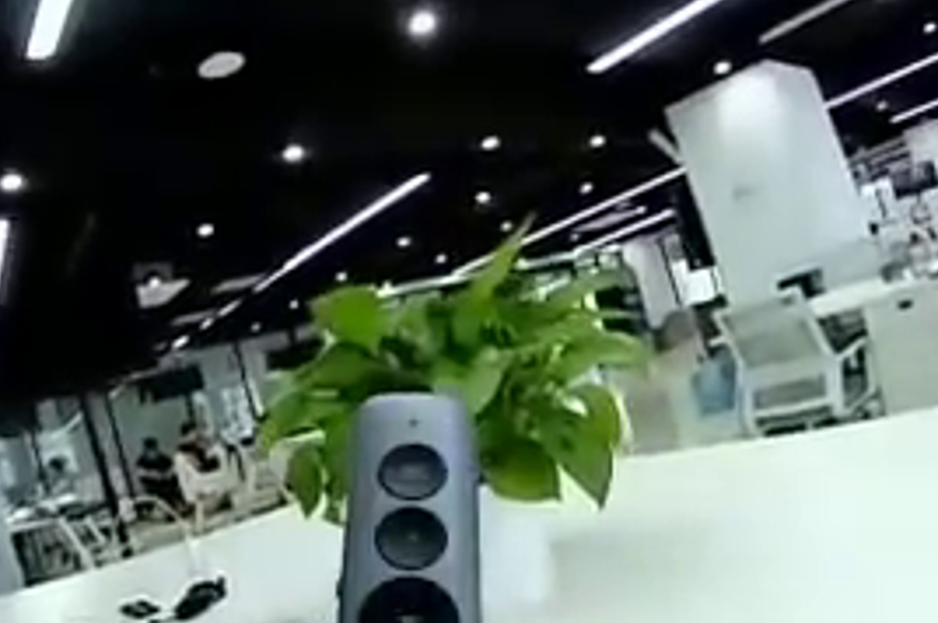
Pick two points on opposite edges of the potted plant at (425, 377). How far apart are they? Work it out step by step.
True span: about 28.3 cm
Endpoints: (324, 332), (615, 462)
Apparent span = sqrt((615 - 324)^2 + (462 - 332)^2) = 319 px
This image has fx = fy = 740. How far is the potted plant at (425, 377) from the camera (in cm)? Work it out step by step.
Distance = focal length * true span / apparent span = 740 * 28.3 / 319 = 65.6 cm
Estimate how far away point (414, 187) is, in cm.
535.0
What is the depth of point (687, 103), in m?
5.030
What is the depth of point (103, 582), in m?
1.337
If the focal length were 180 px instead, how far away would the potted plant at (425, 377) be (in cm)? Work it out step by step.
Distance = focal length * true span / apparent span = 180 * 28.3 / 319 = 16.0 cm
